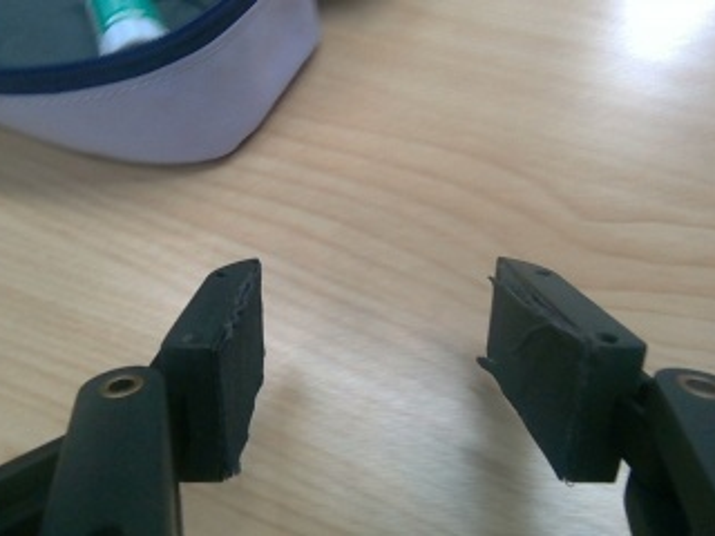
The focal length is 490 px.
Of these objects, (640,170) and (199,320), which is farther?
(640,170)

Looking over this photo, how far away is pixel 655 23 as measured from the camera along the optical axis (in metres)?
0.192

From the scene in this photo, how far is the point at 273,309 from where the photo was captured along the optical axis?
12.8cm

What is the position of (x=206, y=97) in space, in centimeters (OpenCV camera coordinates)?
(-4.5, -5.1, 14.2)

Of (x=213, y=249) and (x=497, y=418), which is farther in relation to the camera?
(x=213, y=249)

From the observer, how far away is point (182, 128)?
14.4 centimetres

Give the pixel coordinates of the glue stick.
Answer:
[121,25]

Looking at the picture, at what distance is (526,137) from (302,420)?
114 millimetres

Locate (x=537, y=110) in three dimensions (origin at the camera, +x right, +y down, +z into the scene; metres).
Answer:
(0.061, -0.054, 0.167)

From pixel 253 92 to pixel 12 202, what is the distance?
0.288 ft

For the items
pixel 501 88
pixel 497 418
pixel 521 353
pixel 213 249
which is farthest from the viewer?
pixel 501 88

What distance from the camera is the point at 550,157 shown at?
15.4cm

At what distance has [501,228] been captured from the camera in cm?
13.9

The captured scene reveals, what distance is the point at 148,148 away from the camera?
0.149 m

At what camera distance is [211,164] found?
161 mm

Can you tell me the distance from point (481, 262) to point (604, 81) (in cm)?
9.3

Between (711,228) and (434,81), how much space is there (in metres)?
0.100

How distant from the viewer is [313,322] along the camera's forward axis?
4.93 inches
